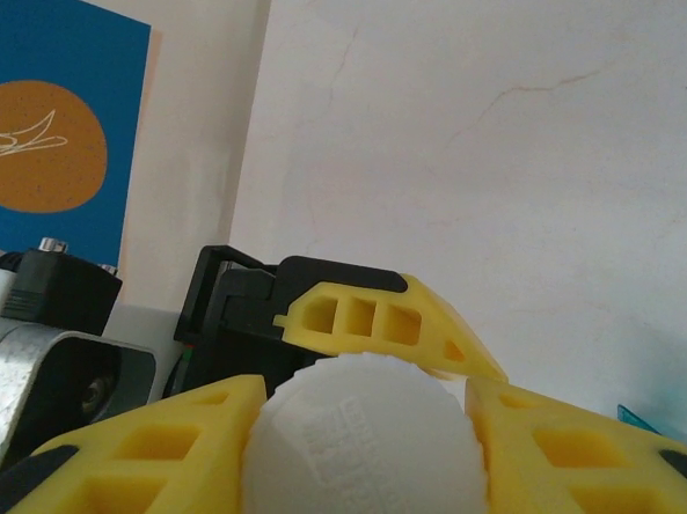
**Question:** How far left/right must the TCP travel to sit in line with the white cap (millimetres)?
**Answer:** 1 mm to the left

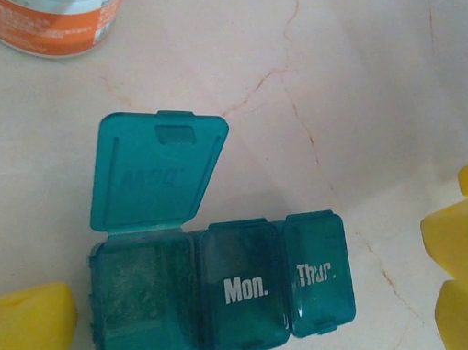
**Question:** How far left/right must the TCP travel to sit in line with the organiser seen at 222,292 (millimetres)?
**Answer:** 9 mm to the left

